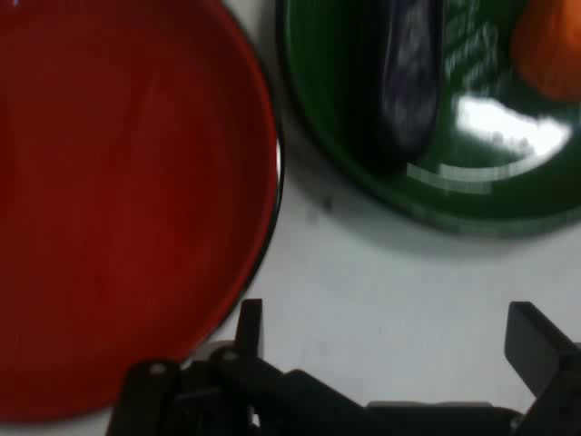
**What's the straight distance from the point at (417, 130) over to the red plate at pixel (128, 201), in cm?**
15.6 cm

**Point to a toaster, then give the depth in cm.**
The camera can't see the toaster from here.

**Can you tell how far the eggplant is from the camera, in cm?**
25.3 cm

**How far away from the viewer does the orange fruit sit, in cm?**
27.8 cm

